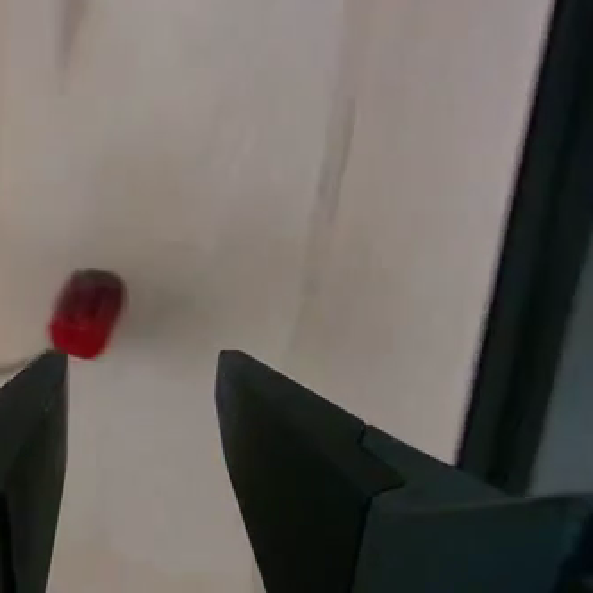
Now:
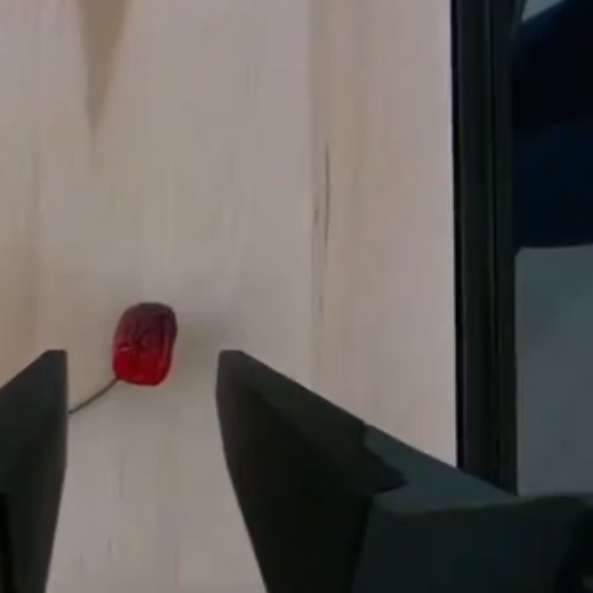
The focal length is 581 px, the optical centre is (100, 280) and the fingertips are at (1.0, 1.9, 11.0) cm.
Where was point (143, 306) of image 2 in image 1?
[90, 272]
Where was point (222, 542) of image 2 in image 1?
[184, 528]
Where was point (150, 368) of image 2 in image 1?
[87, 340]
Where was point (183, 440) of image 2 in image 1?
[126, 417]
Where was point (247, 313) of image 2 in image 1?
[219, 289]
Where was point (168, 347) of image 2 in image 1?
[110, 318]
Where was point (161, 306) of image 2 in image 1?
[109, 274]
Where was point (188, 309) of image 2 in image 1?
[147, 281]
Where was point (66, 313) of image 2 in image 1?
[11, 275]
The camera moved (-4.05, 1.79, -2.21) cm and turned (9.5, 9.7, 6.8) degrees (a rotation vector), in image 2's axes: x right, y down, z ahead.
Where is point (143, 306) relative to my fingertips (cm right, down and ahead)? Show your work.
In image 1: (90, 272)
Lens distortion: small
With the camera's turn undone = (90, 272) rotated by (-9.5, -9.7, -6.8) degrees = (-5, 377)
Parallax in x = -5 - 143 = -148 px
Pixels from centre = -5 - 100 = -105 px
Depth = (focal length × move right - pixels from centre × move ahead) / parallax = (581 × (-4.05) - (-105) × (-2.21)) / (-148) = (-2353.05 - 232.05) / (-148) = -2585.1 / (-148) = 17.5 cm
Right of the camera = (x - centre x) × depth / focal length = (143 - 100) × 17.5 / 581 = 1.3 cm
Down from the camera = (y - centre y) × depth / focal length = (306 - 280) × 17.5 / 581 = 0.8 cm
Offset = (right, down, depth) - fingertips = (1.3, 0.8, 17.5) - (1.0, 1.9, 11.0) = (0.3, -1.1, 6.5) cm
Between the fingers? no
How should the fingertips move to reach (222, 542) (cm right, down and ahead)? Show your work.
In image 1: (184, 528)
Lens distortion: small
With the camera's turn undone = (184, 528) rotated by (-9.5, -9.7, -6.8) degrees = (125, 640)
Parallax in y = 640 - 542 = 98 px
Pixels from centre = 640 - 280 = 360 px
Depth = (focal length × move down - pixels from centre × move ahead) / parallax = (581 × 1.79 - 360 × (-2.21)) / 98 = (1039.99 - (-795.6)) / 98 = 1835.59 / 98 = 18.7 cm
Right of the camera = (x - centre x) × depth / focal length = (222 - 100) × 18.7 / 581 = 3.9 cm
Down from the camera = (y - centre y) × depth / focal length = (542 - 280) × 18.7 / 581 = 8.4 cm
Offset = (right, down, depth) - fingertips = (3.9, 8.4, 18.7) - (1.0, 1.9, 11.0) = (2.9, 6.5, 7.7) cm
Between the fingers? no
